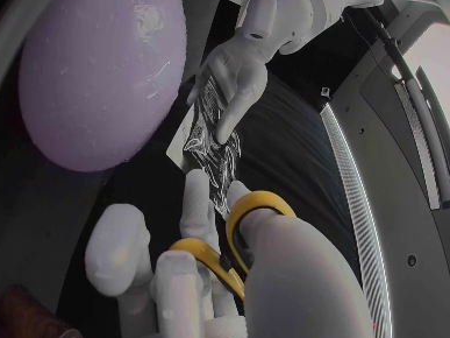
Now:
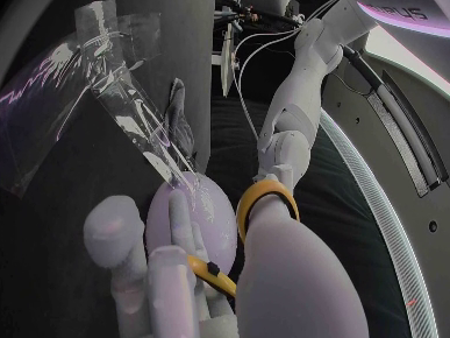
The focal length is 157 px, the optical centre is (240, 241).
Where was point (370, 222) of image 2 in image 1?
[349, 231]
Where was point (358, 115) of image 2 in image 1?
[363, 126]
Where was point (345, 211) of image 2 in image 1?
[328, 209]
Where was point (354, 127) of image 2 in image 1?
[355, 135]
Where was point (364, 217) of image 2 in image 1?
[344, 224]
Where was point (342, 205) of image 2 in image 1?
[326, 201]
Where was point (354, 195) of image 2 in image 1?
[339, 198]
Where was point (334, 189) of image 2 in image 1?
[321, 182]
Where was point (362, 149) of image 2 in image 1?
[358, 159]
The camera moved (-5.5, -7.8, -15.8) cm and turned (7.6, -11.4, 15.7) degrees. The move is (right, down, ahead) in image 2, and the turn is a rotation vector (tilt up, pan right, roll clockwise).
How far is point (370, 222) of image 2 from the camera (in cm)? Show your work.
Match in image 1: (349, 231)
Lens distortion: too large to triangulate
Estimated depth ≈ 124.0 cm
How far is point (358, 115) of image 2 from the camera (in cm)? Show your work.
Match in image 1: (363, 126)
Lens distortion: too large to triangulate
Estimated depth ≈ 137.6 cm
